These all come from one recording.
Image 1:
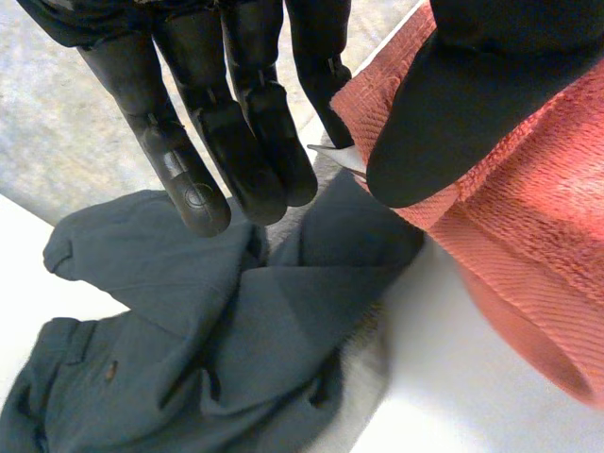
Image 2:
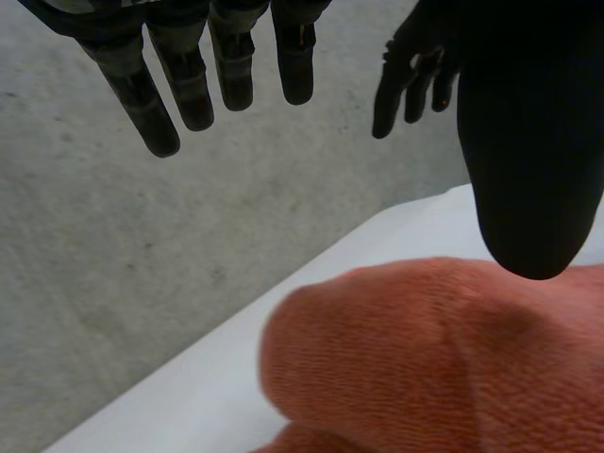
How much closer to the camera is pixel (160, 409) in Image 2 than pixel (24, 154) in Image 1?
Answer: 13.0 cm
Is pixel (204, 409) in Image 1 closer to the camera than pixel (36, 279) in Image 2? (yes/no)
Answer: yes
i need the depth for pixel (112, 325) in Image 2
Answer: 51.8 cm
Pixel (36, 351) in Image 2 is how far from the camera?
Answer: 46.4 cm
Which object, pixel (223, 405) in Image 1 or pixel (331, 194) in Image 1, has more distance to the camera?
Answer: pixel (331, 194) in Image 1
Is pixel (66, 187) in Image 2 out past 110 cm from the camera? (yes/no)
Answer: no
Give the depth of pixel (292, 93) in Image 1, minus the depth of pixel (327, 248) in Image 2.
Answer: -16.9 cm
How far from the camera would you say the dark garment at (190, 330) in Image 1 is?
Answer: 20.5 cm
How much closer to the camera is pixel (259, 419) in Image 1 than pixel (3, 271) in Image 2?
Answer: 27.3 cm
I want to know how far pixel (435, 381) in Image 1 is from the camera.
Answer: 16.5 cm
